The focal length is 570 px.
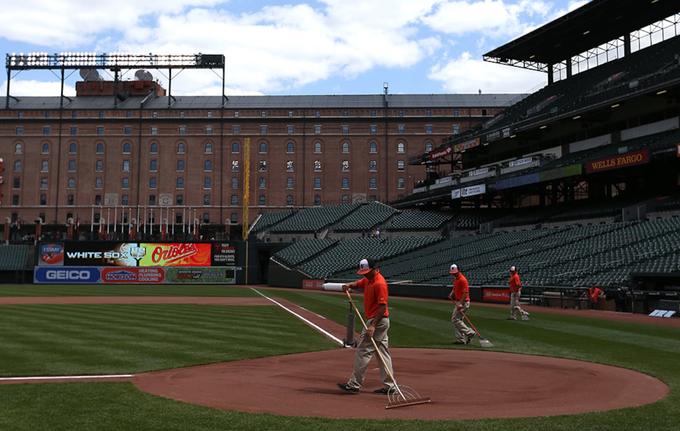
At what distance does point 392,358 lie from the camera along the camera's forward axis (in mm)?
14031

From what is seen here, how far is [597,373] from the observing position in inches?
467

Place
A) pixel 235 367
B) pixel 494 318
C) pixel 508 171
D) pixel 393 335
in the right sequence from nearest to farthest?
pixel 235 367, pixel 393 335, pixel 494 318, pixel 508 171

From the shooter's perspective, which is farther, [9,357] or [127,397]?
[9,357]

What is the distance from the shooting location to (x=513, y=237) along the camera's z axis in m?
47.1

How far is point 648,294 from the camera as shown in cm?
2611

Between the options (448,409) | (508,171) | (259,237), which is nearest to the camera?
(448,409)

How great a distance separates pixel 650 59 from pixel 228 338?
48.5 meters

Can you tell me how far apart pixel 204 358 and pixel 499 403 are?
707cm

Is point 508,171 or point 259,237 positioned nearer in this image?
point 508,171

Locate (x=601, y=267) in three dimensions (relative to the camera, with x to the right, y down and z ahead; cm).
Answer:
(1473, 292, 3203)

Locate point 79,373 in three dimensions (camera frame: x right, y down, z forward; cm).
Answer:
(-499, 303, 1086)

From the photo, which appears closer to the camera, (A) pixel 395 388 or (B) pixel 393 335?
(A) pixel 395 388

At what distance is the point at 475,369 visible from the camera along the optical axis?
12.4m

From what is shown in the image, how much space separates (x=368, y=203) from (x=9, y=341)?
63853 millimetres

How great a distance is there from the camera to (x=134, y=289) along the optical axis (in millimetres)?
51071

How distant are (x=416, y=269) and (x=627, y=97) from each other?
69.3 ft

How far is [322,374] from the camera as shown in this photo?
459 inches

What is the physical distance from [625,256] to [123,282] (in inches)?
1925

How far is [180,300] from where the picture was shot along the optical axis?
1398 inches

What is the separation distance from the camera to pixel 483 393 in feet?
32.5

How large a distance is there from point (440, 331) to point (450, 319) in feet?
13.8

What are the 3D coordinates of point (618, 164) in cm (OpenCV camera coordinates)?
(2084, -383, 4255)
